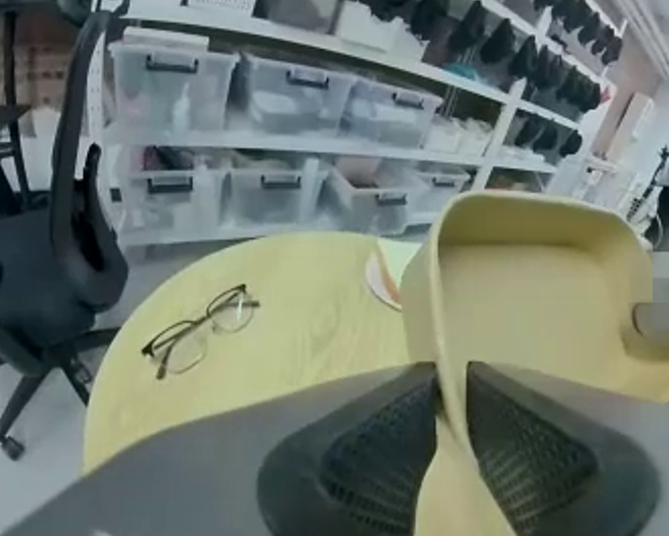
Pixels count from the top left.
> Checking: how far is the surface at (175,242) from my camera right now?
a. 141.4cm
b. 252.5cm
a
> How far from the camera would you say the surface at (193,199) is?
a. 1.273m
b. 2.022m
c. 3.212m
a
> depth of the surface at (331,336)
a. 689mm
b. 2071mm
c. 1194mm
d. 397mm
d
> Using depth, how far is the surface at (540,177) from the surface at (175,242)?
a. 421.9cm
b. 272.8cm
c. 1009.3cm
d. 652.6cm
b
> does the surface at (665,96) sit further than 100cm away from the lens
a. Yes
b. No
a
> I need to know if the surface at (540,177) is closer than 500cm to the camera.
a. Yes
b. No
a
